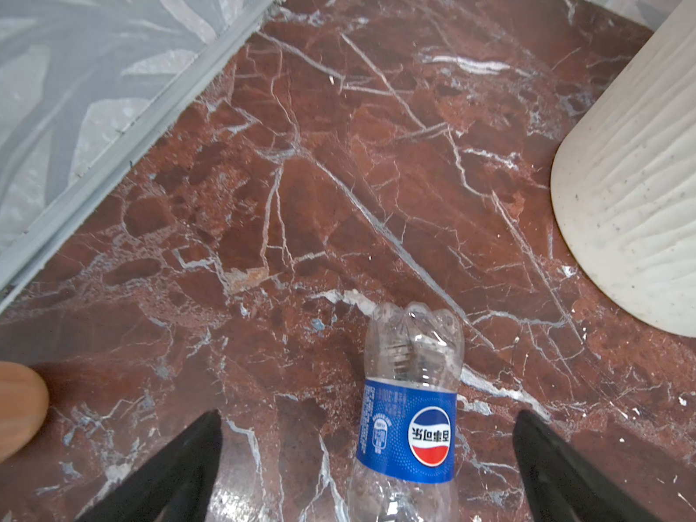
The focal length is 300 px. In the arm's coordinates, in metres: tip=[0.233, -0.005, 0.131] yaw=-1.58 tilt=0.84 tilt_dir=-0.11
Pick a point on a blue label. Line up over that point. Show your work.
Blue label: at (407, 431)
Going straight down, the gripper lands at: (344, 405)
Error right in the image ≈ 0.030 m
Error up in the image ≈ -0.009 m
Image right, in the arm's axes = (cos(yaw), sin(yaw)) = (cos(-1.58), sin(-1.58)) = (-0.009, -1.000)
Image up, in the arm's axes = (-sin(yaw), cos(yaw)) = (1.000, -0.009)
Move = error right × image right + error up × image up = 0.030 × (-0.009, -1.000) + (-0.009) × (1.000, -0.009) = (-0.009, -0.030) m
Target = tip + move = (0.233, -0.005) + (-0.009, -0.030) = (0.224, -0.035) m
Length of the move = √((-0.009)² + (-0.030)²) = 0.031 m
Lined up to begin with (within 0.02 m)? 0.031 ≥ 0.02, so no
